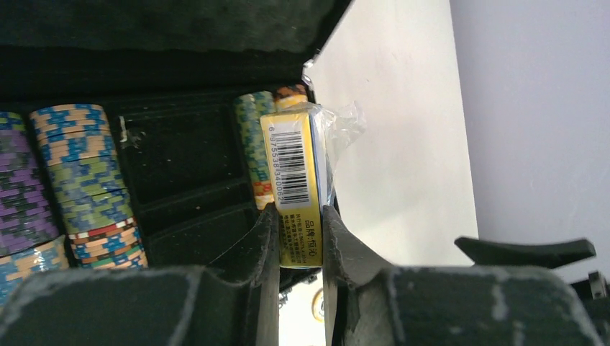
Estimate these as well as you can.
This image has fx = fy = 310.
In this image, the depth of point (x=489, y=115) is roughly 68.7 cm.
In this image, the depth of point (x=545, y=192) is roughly 63.7 cm.
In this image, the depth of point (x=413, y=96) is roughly 54.8 cm.
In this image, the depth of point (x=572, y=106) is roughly 58.1 cm.
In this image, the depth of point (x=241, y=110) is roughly 28.2 cm.
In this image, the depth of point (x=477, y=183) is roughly 73.3 cm.
